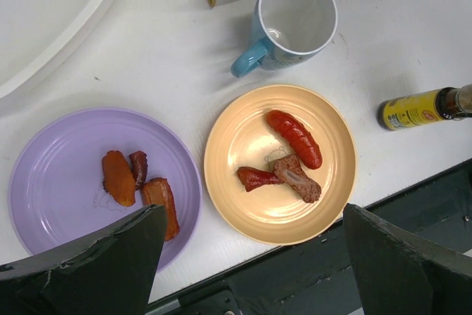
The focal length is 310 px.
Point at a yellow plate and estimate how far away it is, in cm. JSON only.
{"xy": [268, 213], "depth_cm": 39.7}
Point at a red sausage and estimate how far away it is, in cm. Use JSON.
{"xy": [282, 122], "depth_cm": 37.8}
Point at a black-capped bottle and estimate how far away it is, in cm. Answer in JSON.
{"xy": [449, 103], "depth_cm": 32.9}
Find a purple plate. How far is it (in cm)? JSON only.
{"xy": [61, 206], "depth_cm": 34.2}
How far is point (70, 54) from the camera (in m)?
0.344
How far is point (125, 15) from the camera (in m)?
0.356
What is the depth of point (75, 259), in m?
0.081
